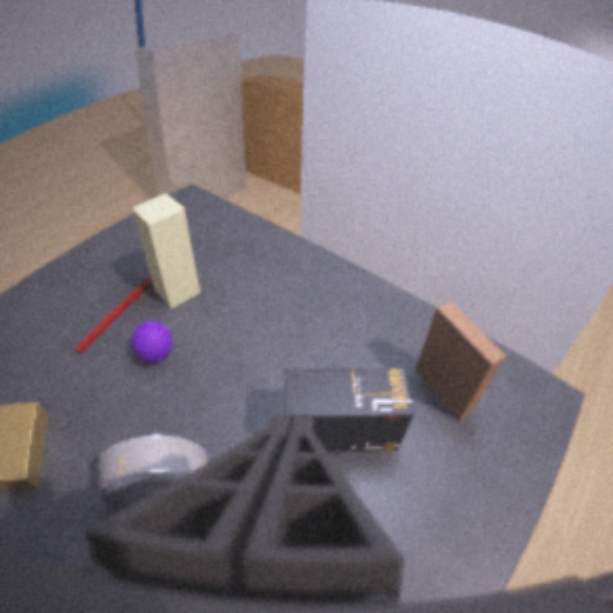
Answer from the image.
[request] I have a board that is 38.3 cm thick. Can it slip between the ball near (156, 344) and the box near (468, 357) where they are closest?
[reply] No
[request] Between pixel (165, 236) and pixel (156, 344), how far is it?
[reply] ~10.9 cm
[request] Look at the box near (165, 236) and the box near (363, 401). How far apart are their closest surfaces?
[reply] ~18.9 cm
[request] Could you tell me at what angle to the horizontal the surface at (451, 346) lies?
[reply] ~90 degrees
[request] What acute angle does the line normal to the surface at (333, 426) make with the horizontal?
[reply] ~1 degree
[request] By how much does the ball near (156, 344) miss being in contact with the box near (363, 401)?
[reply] ~13.0 cm
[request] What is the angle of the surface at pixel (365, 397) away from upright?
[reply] ~90 degrees
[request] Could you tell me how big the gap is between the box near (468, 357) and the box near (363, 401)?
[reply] ~4.8 cm
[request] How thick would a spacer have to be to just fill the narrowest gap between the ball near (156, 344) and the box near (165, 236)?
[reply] ~4.7 cm
